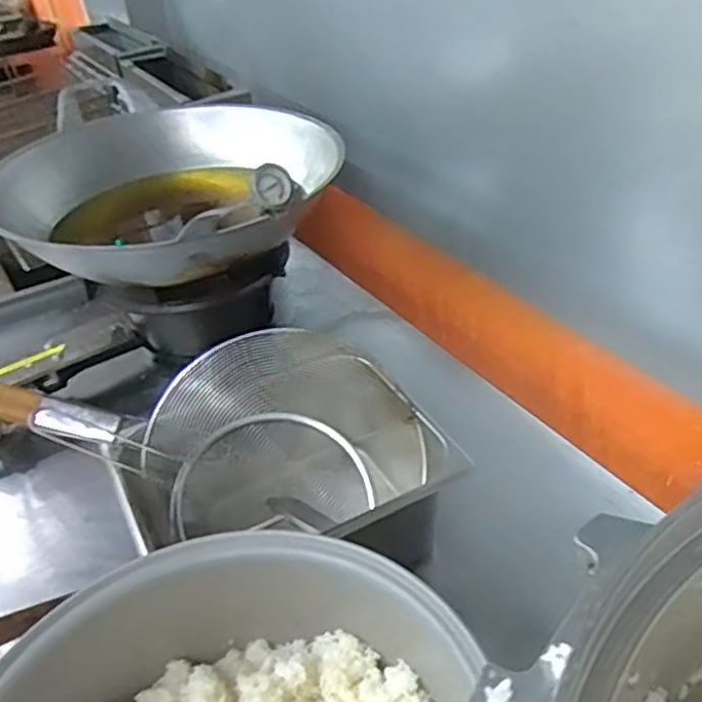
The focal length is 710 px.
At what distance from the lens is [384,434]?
34.77 inches

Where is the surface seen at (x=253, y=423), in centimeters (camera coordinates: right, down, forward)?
(-11.0, 8.3, 81.1)

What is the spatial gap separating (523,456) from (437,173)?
1.900 ft

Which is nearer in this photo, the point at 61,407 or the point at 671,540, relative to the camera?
the point at 671,540

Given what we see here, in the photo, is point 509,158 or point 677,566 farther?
point 509,158

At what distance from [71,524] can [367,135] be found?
0.927 meters

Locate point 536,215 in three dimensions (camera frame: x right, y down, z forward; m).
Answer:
(0.369, -0.269, 1.414)

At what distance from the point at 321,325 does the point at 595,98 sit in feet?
2.104

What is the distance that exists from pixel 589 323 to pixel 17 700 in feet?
4.062

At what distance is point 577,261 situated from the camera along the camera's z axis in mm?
1423

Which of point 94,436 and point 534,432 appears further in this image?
point 534,432

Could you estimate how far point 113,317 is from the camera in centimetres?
114.9

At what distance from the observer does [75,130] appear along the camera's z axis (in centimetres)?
120.0

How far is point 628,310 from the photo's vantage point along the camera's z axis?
140.6 centimetres

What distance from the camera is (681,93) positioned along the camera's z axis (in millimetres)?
1203

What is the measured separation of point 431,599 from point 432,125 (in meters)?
1.057

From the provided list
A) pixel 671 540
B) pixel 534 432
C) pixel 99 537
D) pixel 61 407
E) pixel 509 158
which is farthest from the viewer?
pixel 509 158

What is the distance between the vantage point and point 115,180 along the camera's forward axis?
47.66 inches

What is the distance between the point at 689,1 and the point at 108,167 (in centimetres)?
97.1

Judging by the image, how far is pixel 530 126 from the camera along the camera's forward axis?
133.2 cm

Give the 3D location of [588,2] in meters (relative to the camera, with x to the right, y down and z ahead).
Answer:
(0.395, -0.576, 1.188)

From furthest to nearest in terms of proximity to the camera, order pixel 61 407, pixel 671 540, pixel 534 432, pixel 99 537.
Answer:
pixel 534 432, pixel 99 537, pixel 61 407, pixel 671 540

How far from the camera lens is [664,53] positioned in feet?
3.892
